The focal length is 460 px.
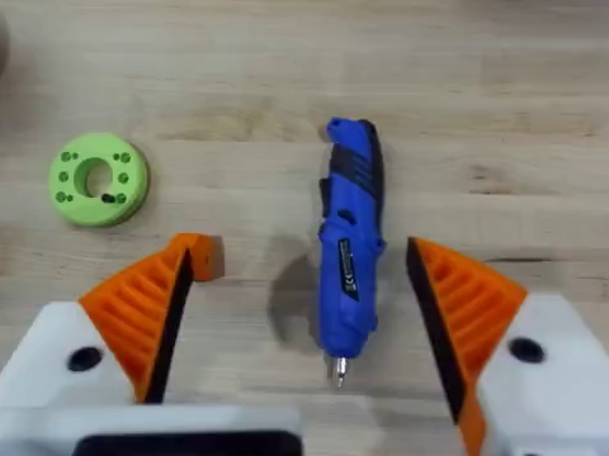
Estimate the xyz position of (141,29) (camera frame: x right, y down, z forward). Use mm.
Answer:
(-163, -198, 455)

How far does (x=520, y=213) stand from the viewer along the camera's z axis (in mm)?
414

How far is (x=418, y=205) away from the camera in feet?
1.38

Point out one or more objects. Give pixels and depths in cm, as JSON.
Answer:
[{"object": "screwdriver", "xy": [349, 247], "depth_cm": 37.6}]

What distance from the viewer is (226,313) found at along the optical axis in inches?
16.43

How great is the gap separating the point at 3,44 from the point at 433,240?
18.41 inches

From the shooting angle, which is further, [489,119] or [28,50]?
[28,50]

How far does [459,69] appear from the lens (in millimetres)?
433

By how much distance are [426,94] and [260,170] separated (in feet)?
0.56

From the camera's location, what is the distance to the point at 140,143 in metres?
0.44

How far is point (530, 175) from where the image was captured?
418 mm

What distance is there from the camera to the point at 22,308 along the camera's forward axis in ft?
1.40

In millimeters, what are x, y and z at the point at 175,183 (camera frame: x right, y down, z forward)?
(-122, -43, 435)

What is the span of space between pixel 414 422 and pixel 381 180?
8.17 inches

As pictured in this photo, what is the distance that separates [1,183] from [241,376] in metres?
0.30

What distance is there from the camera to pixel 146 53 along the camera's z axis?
17.79 inches

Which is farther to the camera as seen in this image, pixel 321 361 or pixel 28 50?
pixel 28 50
